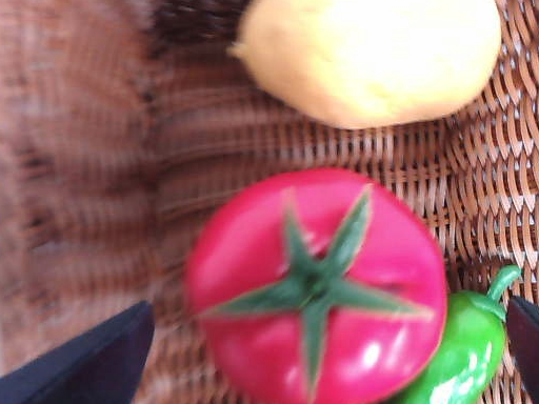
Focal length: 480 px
Prompt: To line the hand up with the orange-yellow fruit at pixel (372, 33), how far left or right, and how far up or down? Round it. Answer in a sentence.
Response: Aligning the claw with the orange-yellow fruit at pixel (372, 33) in the tool frame takes 1 cm to the right and 7 cm up.

Prompt: How far do I need to slide sideways to line up with the green pepper at pixel (451, 370)? Round it. Answer in a sentence.
Response: To be in line with the green pepper at pixel (451, 370), the fingertips should slide 4 cm to the right.

Prompt: How far is it, along the gripper's heading, from the fingertips to the green pepper at pixel (451, 370)? Round it. Answer in a sentence.
Response: The remaining forward travel before the fingers are even with the green pepper at pixel (451, 370) is 4 cm.

Prompt: Along the approach direction, how far is the orange-yellow fruit at pixel (372, 33) past the fingertips? Round it. Answer in a sentence.
Response: Only counting the approach direction, the orange-yellow fruit at pixel (372, 33) is forward of the fingertip plane by 5 cm.

Prompt: Teleop check: in the wrist view, should I jog up or down to line up with the green pepper at pixel (451, 370), and how far? Round it. Answer in a sentence.
Response: Relative to where the jaws point in the wrist view, the green pepper at pixel (451, 370) is 5 cm down.

